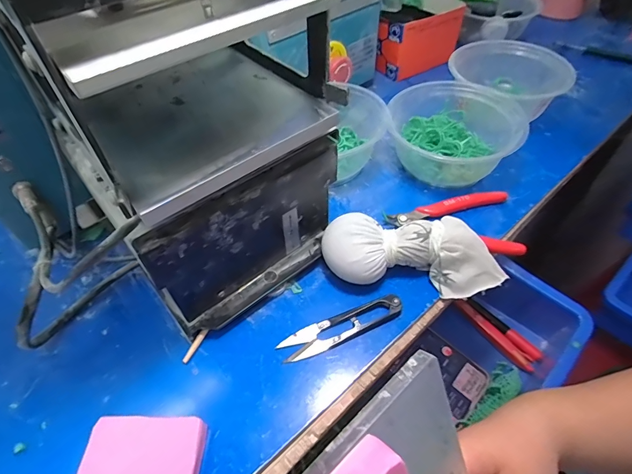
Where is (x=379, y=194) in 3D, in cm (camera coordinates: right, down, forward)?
(6.8, -4.5, 40.2)

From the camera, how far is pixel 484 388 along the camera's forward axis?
0.401m

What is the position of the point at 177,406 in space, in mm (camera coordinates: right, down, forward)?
(-99, 122, 270)

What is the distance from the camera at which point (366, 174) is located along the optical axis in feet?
1.371

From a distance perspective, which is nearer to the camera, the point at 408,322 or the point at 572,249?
the point at 408,322

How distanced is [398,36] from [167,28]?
1.346ft

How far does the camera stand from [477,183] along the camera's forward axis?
399 mm

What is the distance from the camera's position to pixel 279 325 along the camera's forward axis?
1.008 ft

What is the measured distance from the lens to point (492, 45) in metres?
0.482

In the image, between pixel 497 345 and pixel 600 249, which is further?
pixel 600 249

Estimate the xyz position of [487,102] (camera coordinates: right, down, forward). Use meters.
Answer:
(0.184, -0.145, 0.404)

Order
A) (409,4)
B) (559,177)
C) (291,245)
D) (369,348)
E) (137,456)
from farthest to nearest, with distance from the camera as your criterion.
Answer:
(409,4), (559,177), (291,245), (369,348), (137,456)

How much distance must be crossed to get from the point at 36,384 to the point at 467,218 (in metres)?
0.394

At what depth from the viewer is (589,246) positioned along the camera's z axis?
940mm

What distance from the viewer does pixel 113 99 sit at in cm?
26.0

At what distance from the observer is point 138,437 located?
242 mm

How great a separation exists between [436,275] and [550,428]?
0.420 feet

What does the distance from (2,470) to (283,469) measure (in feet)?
0.603

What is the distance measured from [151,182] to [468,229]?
249mm

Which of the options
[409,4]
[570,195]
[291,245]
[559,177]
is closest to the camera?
[291,245]

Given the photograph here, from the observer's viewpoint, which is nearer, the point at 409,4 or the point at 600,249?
the point at 409,4

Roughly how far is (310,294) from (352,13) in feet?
1.095

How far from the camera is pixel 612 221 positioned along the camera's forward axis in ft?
2.909
